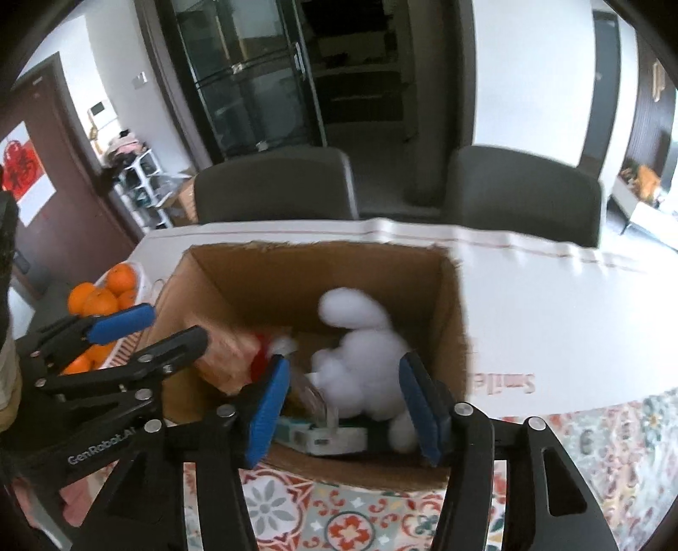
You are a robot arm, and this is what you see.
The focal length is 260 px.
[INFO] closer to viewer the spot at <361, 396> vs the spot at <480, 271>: the spot at <361, 396>
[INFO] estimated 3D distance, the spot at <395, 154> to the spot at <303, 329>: 220.8 centimeters
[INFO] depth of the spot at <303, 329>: 30.6 centimeters
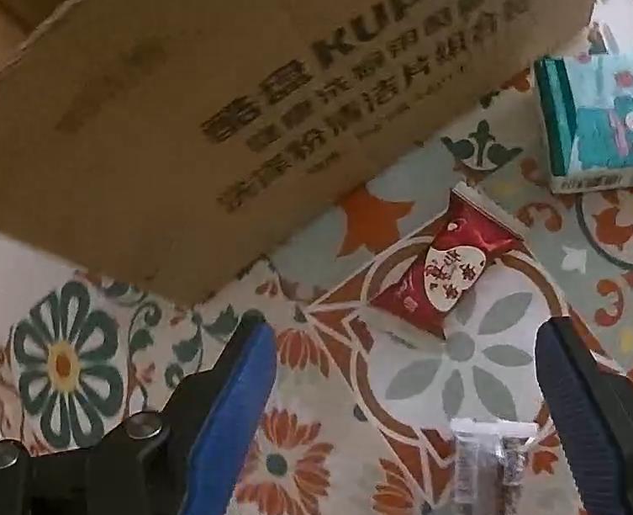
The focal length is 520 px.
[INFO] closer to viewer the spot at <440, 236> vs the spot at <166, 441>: the spot at <166, 441>
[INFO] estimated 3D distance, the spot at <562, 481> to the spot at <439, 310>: 8.6 centimeters
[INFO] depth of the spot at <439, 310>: 18.7 centimeters
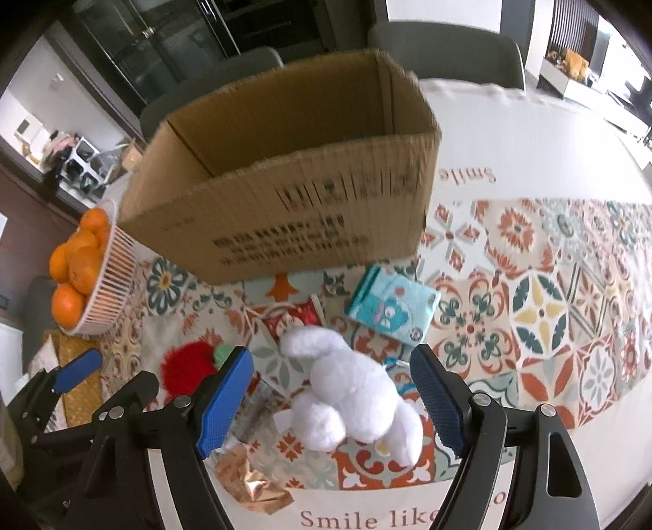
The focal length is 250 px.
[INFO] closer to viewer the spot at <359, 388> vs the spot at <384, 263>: the spot at <359, 388>
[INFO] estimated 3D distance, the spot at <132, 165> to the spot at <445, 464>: 189.7 centimeters
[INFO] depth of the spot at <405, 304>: 20.4 centimeters
